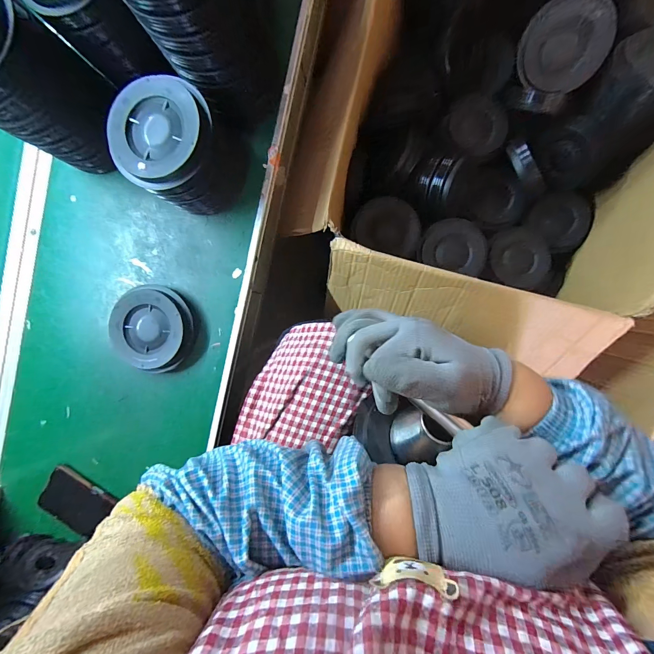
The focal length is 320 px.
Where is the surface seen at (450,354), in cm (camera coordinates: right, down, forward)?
(9.1, 2.0, 23.6)

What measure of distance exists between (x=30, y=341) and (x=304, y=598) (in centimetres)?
55.7

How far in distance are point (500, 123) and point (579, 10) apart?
0.16 meters

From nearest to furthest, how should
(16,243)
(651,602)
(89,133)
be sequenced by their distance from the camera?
(651,602), (89,133), (16,243)

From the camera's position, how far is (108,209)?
18.87 inches

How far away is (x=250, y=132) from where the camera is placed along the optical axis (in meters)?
0.43

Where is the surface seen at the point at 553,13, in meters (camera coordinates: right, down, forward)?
(0.340, -0.471, 0.485)

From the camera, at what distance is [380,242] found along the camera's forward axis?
58.3 centimetres

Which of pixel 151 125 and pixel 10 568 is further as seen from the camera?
pixel 10 568

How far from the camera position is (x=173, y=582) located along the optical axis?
0.19 metres

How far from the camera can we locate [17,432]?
0.50 meters

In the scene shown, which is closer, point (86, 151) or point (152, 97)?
point (152, 97)

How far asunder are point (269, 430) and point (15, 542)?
18.34 inches

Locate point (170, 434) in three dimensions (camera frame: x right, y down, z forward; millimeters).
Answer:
(-233, 159, 479)

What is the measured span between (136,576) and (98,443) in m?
0.40

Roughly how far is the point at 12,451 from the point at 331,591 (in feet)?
1.90

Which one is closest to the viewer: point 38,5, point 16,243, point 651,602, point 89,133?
point 651,602

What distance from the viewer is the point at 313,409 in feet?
1.14

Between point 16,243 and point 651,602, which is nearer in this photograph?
point 651,602

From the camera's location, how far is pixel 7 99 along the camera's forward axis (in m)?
0.35

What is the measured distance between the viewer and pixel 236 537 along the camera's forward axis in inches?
8.58

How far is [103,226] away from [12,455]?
1.247ft

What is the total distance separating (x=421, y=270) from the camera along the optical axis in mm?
454
